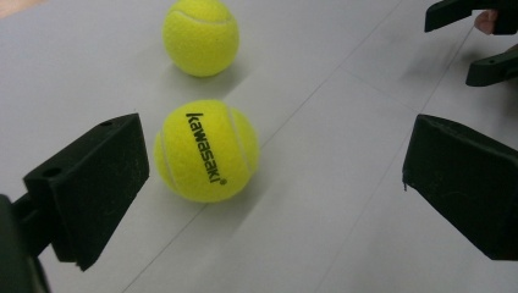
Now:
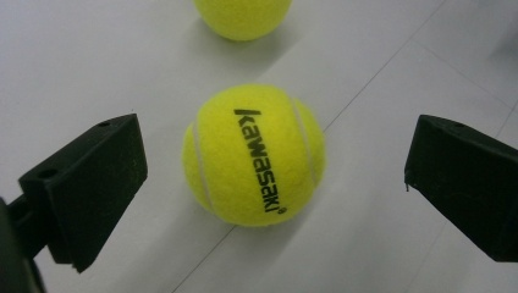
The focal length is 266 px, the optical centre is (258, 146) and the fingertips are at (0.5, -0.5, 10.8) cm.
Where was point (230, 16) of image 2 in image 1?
[191, 58]
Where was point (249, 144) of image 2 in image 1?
[194, 134]
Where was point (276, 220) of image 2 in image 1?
[224, 194]
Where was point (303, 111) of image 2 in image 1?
[236, 115]
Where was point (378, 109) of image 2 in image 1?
[314, 120]
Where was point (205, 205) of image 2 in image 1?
[170, 184]
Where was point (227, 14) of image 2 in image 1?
[189, 56]
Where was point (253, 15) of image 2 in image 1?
[208, 56]
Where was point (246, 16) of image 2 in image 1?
[203, 57]
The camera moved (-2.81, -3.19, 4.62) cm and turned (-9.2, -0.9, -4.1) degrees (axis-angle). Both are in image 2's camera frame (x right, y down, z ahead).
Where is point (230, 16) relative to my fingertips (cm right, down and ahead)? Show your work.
In image 1: (191, 58)
Lens distortion: small
Corrected for the turn = (191, 58) rotated by (9.2, 0.9, 4.1) degrees = (199, 3)
Disparity in x = 199 - 230 = -31 px
Pixels from centre = 199 - 258 = -59 px
Depth = (focal length * move right - pixels from centre * move ahead) / disparity = (266 * (-2.81) - (-59) * 4.62) / (-31) = (-747.46 - (-272.58)) / (-31) = -474.88 / (-31) = 15.3 cm
Right of the camera = (x - centre x) * depth / focal length = (230 - 258) * 15.3 / 266 = -1.6 cm
Down from the camera = (y - centre y) * depth / focal length = (16 - 146) * 15.3 / 266 = -7.5 cm
Offset = (right, down, depth) - fingertips = (-1.6, -7.5, 15.3) - (0.5, -0.5, 10.8) = (-2.1, -7.0, 4.5) cm
Between the fingers? no
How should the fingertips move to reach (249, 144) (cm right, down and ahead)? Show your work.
In image 1: (194, 134)
Lens distortion: small
Corrected for the turn = (194, 134) rotated by (9.2, 0.9, 4.1) degrees = (200, 86)
Disparity in y = 86 - 144 = -58 px
Pixels from centre = 86 - 146 = -60 px
Depth = (focal length * move down - pixels from centre * move ahead) / disparity = (266 * (-3.19) - (-60) * 4.62) / (-58) = (-848.54 - (-277.2)) / (-58) = -571.34 / (-58) = 9.9 cm
Right of the camera = (x - centre x) * depth / focal length = (249 - 258) * 9.9 / 266 = -0.3 cm
Down from the camera = (y - centre y) * depth / focal length = (144 - 146) * 9.9 / 266 = -0.1 cm
Offset = (right, down, depth) - fingertips = (-0.3, -0.1, 9.9) - (0.5, -0.5, 10.8) = (-0.8, 0.4, -0.9) cm
Between the fingers? yes
